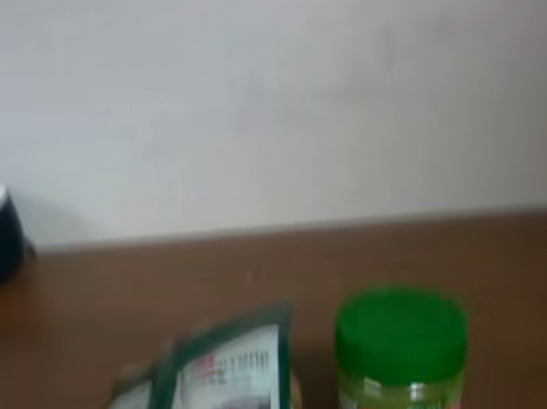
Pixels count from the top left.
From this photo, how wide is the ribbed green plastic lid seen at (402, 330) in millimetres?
62
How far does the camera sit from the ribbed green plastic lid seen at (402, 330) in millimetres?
289
